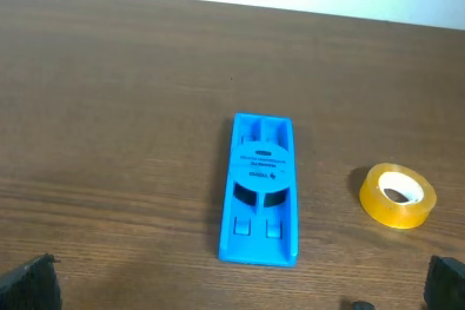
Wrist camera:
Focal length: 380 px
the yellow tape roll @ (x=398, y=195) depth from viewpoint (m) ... 0.321
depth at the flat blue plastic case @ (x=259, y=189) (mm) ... 277
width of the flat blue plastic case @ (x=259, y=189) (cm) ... 5.3
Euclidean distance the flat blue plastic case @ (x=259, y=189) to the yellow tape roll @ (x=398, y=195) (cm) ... 12.7
